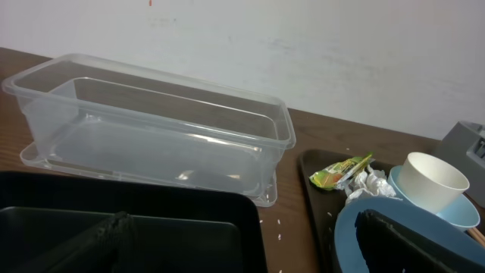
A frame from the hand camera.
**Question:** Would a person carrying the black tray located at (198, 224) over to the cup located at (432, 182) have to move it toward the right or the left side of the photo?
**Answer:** Right.

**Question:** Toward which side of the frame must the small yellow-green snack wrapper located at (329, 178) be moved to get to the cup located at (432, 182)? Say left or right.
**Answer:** Right.

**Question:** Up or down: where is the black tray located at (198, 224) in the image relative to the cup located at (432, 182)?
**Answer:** Down.

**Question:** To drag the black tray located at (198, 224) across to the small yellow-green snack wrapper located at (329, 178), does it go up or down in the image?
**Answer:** Up.

